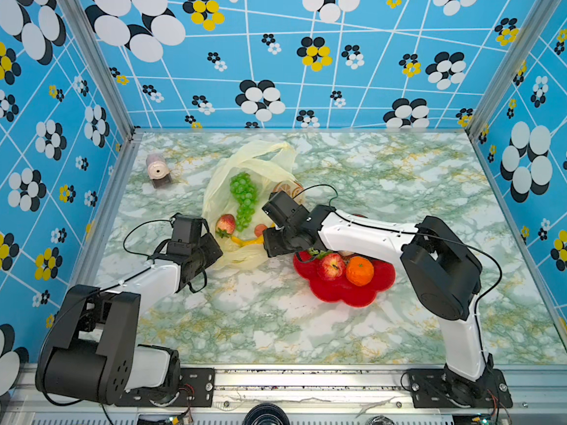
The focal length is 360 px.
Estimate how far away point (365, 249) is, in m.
0.604
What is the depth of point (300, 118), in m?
1.237
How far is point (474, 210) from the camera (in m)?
1.029
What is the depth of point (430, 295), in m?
0.524
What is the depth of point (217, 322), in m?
0.841
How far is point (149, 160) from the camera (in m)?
1.053
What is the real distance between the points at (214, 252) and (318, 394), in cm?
37.1
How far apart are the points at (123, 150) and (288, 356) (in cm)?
85.0
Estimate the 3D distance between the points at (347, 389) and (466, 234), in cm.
51.2
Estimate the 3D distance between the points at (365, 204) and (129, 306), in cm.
73.7
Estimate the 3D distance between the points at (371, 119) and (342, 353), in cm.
74.5
